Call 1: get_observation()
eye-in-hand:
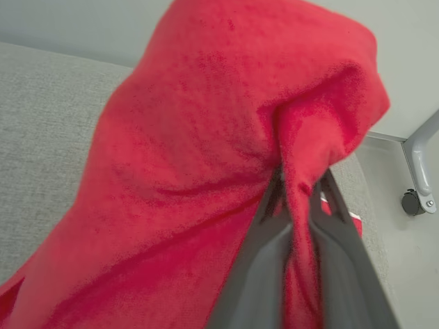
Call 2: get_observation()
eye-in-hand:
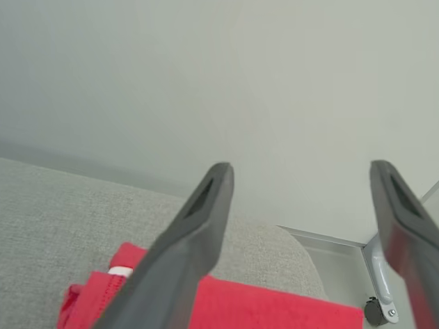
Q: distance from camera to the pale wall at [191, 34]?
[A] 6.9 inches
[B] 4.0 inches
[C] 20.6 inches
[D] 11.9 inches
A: C
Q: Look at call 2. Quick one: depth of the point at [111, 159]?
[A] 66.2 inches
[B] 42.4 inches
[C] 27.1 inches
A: C
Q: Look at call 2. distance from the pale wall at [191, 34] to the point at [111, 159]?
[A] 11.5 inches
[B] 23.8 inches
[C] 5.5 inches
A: A
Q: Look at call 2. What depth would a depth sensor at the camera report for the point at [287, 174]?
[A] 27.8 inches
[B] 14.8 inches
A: A
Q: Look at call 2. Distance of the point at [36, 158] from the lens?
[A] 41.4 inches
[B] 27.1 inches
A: B
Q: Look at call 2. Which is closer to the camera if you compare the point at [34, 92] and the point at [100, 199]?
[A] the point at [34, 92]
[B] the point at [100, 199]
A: B
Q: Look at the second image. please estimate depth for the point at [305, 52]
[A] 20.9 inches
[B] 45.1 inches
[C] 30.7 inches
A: A
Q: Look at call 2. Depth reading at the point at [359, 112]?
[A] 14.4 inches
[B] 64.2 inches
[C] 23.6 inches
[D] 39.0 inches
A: C
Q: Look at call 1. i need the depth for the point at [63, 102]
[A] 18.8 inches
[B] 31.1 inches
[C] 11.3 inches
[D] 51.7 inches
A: C
